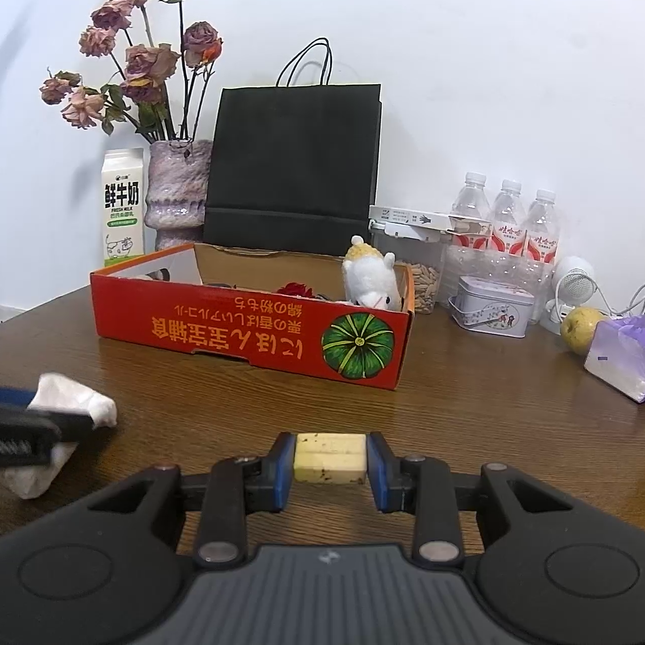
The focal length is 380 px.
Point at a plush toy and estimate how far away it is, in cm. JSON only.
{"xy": [370, 281], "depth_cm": 32.9}
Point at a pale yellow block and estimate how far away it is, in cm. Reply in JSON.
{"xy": [325, 457], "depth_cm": 13.4}
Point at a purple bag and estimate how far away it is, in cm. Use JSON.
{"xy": [631, 354], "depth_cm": 33.4}
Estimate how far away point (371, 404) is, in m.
0.295
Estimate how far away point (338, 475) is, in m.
0.129
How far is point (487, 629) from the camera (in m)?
0.037
